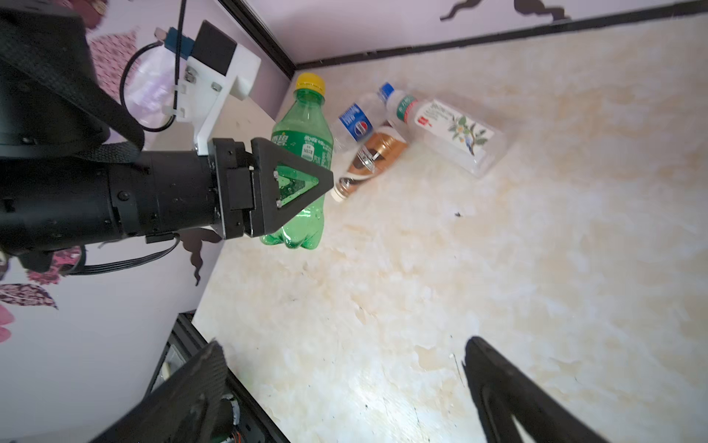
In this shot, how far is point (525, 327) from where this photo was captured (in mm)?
295

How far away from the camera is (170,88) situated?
0.457 metres

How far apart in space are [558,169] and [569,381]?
23.2cm

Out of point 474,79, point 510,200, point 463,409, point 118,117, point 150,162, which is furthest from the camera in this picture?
point 474,79

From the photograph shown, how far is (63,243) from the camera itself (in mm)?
148

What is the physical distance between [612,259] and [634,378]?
0.109 metres

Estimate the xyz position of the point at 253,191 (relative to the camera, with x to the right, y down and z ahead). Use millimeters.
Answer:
(-65, -12, 178)

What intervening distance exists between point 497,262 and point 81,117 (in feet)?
1.346

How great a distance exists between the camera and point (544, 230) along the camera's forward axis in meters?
0.313

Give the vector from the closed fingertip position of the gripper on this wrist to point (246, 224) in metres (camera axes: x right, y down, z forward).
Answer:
(-0.070, -0.041, 0.088)

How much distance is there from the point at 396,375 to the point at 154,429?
35.6cm

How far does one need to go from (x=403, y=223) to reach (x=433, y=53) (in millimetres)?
327

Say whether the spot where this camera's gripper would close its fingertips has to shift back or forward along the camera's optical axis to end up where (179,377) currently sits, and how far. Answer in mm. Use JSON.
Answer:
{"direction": "back", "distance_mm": 20}

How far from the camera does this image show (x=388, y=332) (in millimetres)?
375

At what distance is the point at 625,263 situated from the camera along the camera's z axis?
26.8 cm

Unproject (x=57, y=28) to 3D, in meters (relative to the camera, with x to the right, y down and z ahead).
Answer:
(-0.129, -0.076, 0.111)

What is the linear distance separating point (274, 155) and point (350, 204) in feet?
0.996

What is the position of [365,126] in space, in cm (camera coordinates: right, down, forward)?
(4.3, -15.3, 48.0)

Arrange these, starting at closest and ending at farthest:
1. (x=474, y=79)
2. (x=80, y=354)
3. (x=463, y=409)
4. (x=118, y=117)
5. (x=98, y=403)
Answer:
1. (x=118, y=117)
2. (x=463, y=409)
3. (x=474, y=79)
4. (x=80, y=354)
5. (x=98, y=403)

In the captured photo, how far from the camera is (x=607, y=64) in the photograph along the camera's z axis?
33.0 centimetres

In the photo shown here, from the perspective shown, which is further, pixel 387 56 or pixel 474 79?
pixel 387 56

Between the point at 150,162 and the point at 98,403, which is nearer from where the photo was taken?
the point at 150,162

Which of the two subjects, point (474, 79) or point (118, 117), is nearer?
point (118, 117)

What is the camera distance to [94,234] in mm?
153

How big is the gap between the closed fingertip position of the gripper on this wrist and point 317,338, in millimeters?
377

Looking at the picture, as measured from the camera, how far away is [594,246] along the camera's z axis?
28.5 cm

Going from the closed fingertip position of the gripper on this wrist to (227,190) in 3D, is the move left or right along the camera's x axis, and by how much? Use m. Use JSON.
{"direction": "left", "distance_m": 0.078}
